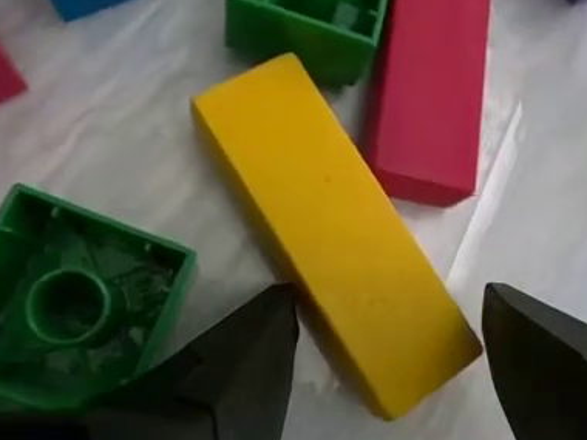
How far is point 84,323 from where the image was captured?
0.099 meters

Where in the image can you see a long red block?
[434,73]

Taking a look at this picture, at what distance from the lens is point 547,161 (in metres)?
0.132

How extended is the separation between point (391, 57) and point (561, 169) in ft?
0.194

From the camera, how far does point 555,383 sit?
0.074 meters

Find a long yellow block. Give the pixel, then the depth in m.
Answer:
(326, 233), 0.101 m

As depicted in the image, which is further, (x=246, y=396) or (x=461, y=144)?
(x=461, y=144)

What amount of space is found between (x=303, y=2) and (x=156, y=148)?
0.150 feet

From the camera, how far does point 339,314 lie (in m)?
0.097

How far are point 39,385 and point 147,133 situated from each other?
0.186 feet

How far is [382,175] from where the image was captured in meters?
0.110

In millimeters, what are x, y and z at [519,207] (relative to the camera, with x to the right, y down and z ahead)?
(59, -3, 127)

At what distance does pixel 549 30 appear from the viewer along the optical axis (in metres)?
0.142

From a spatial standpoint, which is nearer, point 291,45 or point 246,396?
point 246,396

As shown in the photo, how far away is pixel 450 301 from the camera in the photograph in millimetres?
100

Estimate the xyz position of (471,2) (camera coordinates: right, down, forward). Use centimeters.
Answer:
(4.4, -5.4, 12.1)

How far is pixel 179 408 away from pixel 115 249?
0.050 m

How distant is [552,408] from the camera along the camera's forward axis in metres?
0.074

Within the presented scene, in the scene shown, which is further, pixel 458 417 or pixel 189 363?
pixel 458 417
